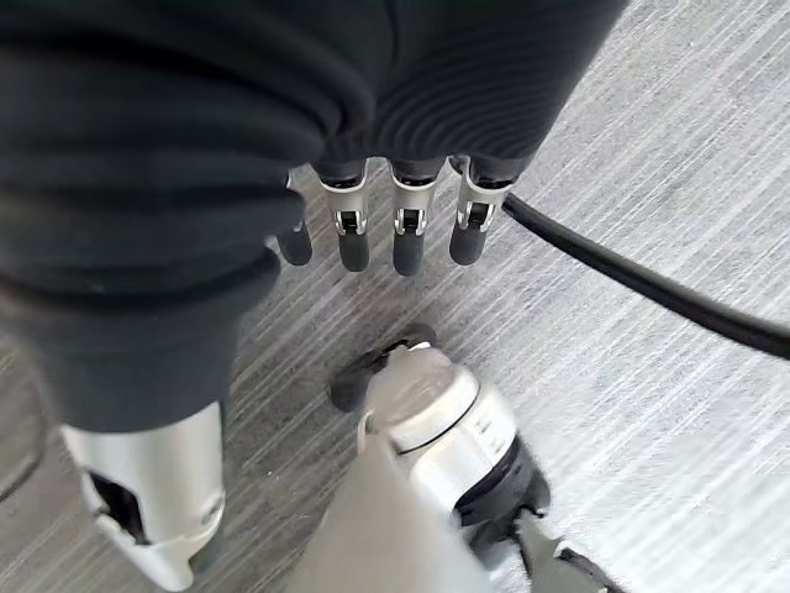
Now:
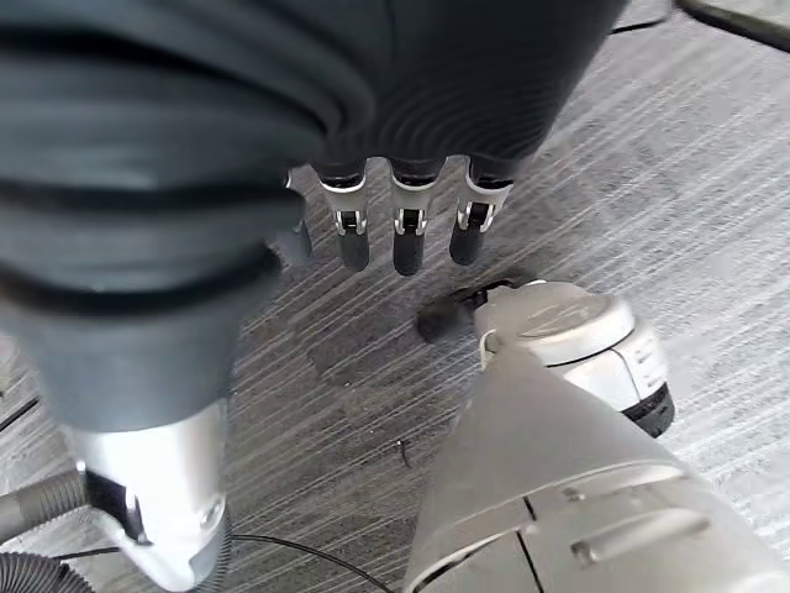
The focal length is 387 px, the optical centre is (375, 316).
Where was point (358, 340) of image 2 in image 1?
[273, 423]
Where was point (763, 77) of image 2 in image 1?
[583, 129]
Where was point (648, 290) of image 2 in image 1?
[531, 325]
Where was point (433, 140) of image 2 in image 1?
on the gripper
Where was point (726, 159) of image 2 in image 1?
[567, 203]
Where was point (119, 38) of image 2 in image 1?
on the gripper
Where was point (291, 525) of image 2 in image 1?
out of view
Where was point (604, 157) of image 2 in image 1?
hidden
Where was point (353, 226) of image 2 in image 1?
on the gripper
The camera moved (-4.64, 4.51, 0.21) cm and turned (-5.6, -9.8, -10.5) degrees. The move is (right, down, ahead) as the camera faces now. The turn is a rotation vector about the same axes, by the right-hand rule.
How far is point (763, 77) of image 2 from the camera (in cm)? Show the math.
Match in image 1: (583, 129)
Lens distortion: too large to triangulate
Depth ≈ 46.2 cm
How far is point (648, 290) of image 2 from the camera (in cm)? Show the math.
Match in image 1: (531, 325)
Lens distortion: small
Corrected for the turn = (531, 325) rotated by (5.6, 9.8, 10.5) degrees = (613, 324)
Parallax in x = 613 - 648 = -35 px
Pixels from centre = 613 - 375 = 238 px
Depth = (focal length · move right - pixels from centre · move ahead) / parallax = (387 · (-4.64) - 238 · 0.21) / (-35) = (-1795.68 - 49.98) / (-35) = -1845.66 / (-35) = 52.7 cm
